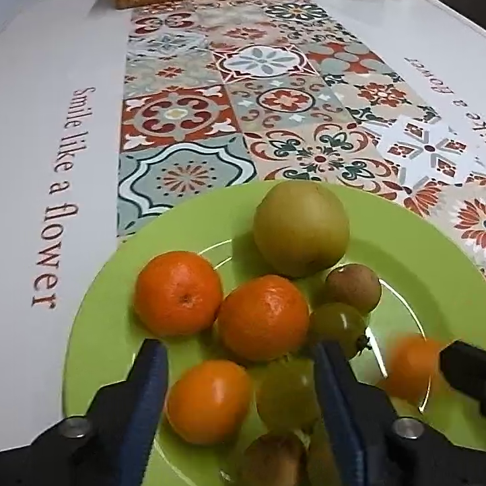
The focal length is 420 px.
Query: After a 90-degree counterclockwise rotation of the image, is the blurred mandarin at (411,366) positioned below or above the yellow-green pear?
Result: Above
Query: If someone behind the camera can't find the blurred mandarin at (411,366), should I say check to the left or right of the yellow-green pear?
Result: Right
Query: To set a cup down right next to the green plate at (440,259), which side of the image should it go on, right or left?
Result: Right
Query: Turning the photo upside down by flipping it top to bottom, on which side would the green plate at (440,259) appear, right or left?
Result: Right
